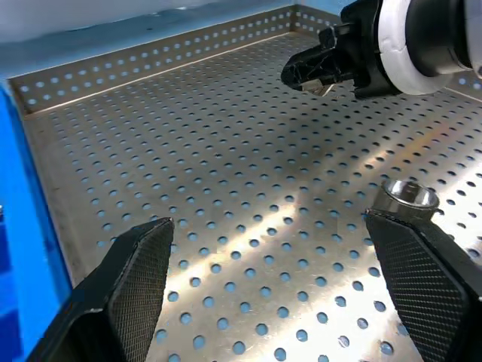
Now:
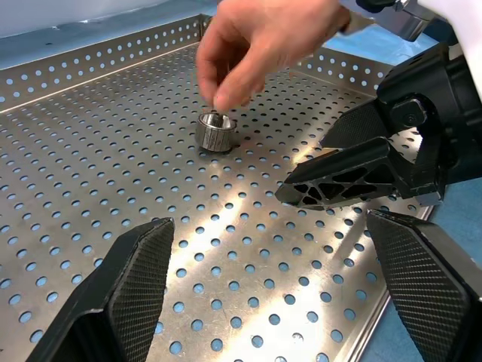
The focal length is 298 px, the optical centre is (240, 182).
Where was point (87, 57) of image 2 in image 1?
[186, 43]
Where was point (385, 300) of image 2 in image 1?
hidden
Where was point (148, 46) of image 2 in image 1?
[241, 34]
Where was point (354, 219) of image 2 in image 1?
hidden
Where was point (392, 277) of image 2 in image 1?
on the gripper
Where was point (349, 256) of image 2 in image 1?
hidden
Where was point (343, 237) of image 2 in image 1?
hidden
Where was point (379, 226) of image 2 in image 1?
on the gripper
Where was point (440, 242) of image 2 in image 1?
on the gripper
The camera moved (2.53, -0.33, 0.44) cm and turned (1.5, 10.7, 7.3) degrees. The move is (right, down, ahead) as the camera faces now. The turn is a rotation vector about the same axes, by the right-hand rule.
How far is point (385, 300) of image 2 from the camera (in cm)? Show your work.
Match in image 1: hidden, so can't triangulate
Depth by eye ≈ 17.4 cm
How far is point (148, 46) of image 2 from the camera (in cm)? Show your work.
Match in image 1: (241, 34)
Lens distortion: small
Corrected for the turn = (241, 34) rotated by (-1.5, -10.7, -7.3) degrees = (167, 45)
Shift in x = 167 - 148 = 19 px
Pixels from centre = 167 - 240 = -73 px
Depth = (focal length * move right - pixels from centre * move ahead) / shift = (298 * 2.53 - (-73) * 0.44) / 19 = (753.94 - (-32.12)) / 19 = 786.06 / 19 = 41.4 cm
